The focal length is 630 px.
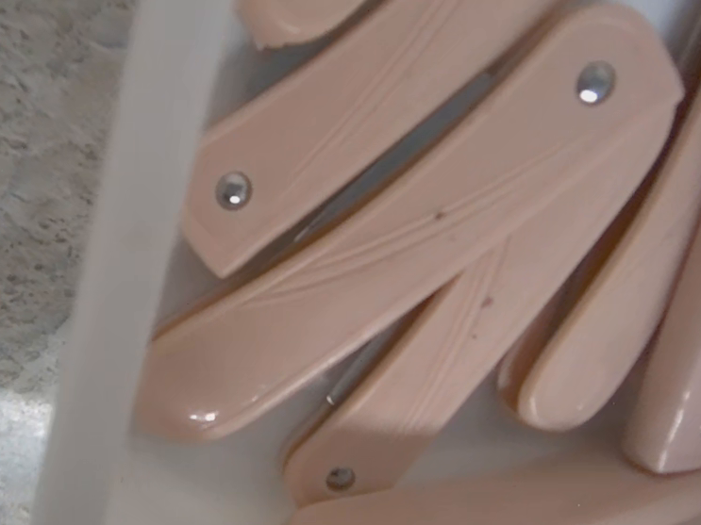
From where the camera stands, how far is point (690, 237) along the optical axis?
138 millimetres

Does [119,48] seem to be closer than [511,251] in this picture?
Yes

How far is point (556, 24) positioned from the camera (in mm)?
111

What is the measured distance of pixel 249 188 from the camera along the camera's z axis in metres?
0.095

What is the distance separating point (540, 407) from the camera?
13.4 centimetres

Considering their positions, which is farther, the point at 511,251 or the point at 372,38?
the point at 511,251

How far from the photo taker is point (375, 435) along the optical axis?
0.407 feet

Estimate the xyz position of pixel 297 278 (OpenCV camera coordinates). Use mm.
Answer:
(-10, 3, 105)

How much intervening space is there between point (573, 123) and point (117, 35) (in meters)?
0.075

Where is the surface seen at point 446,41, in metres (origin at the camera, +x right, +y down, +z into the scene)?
(0.013, -0.032, 0.106)

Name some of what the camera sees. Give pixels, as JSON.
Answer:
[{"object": "white box", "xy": [122, 170]}]

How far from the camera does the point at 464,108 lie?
0.113 m

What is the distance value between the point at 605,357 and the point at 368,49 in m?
0.075

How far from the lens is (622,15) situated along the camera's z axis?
0.374ft

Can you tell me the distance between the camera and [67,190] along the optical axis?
99 mm

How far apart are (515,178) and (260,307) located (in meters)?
0.047

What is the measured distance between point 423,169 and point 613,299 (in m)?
0.048
